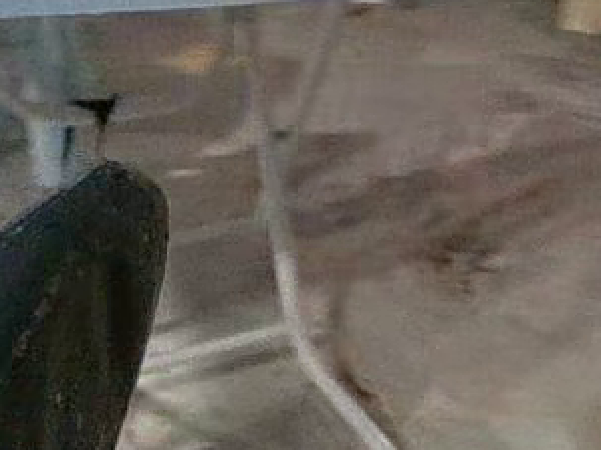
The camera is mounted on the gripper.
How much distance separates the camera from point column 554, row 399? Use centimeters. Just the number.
104.8
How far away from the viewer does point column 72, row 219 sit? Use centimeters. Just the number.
8.1
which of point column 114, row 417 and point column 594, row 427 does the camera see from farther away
point column 594, row 427
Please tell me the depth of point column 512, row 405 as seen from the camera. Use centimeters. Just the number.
104.2
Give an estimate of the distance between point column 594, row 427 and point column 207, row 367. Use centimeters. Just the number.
50.3
